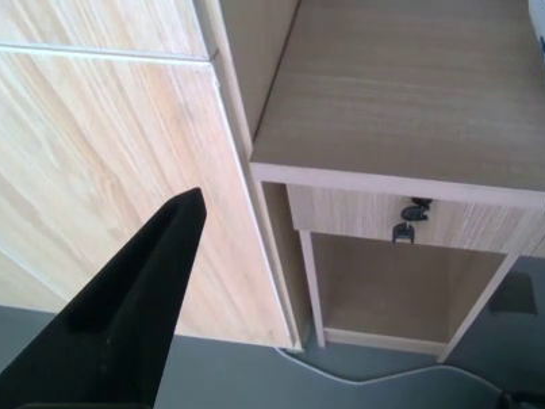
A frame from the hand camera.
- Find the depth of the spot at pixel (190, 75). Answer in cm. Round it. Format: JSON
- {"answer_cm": 38}
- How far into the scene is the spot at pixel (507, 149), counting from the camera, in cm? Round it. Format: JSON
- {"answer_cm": 42}
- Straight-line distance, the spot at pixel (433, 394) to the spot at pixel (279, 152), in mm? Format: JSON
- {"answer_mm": 765}
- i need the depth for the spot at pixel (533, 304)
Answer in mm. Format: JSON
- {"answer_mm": 1020}
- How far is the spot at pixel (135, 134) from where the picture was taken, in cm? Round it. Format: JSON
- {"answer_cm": 46}
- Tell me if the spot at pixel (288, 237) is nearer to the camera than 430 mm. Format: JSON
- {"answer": false}
